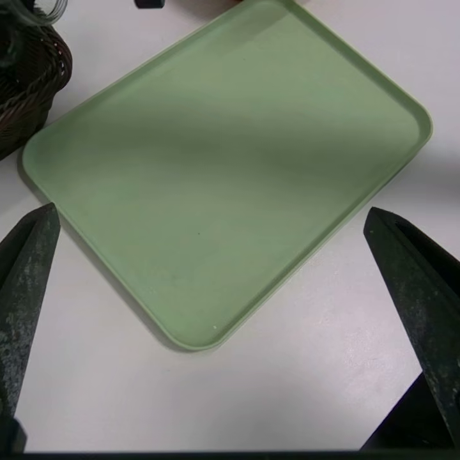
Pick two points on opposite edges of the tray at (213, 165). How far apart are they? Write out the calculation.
True size ≈ 27.1 cm
Edges: (143, 65), (319, 247)
Apparent size = √((319 − 143)² + (247 − 65)²) = 253 px
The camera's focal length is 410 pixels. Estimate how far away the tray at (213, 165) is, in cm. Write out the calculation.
Depth = focal length × true size / apparent size = 410 × 27.1 / 253 = 43.9 cm
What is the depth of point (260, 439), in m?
0.337
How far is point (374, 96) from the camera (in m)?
0.470
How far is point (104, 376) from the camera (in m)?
0.347
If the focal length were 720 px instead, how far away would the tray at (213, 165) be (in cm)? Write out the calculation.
Depth = focal length × true size / apparent size = 720 × 27.1 / 253 = 77.1 cm
